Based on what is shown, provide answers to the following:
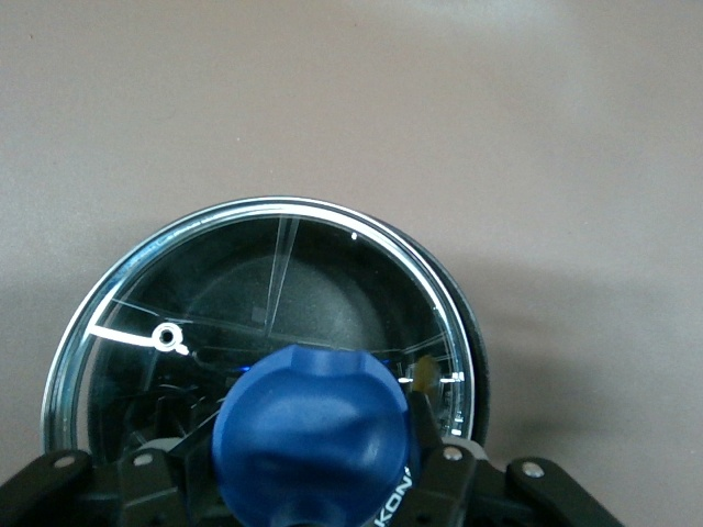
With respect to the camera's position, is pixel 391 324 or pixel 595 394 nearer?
pixel 391 324

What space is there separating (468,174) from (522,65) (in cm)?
9.6

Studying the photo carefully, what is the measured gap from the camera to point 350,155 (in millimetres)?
279

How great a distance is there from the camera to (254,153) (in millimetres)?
267

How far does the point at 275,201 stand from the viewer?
186 millimetres

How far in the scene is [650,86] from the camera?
33.0 centimetres

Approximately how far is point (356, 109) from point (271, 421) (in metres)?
0.22

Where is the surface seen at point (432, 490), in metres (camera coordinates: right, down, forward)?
(0.017, 0.049, 0.093)

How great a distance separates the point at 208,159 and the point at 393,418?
20.1cm

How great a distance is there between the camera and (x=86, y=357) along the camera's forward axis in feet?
0.53

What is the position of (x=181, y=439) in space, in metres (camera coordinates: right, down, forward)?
(-0.050, 0.050, 0.122)

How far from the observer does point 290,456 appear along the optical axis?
12.5 cm

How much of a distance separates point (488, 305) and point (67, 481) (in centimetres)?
24.9

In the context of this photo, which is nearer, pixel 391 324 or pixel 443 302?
pixel 443 302

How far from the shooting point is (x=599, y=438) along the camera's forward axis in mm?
297

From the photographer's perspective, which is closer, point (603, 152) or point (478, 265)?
point (478, 265)

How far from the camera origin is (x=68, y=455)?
10.5 cm
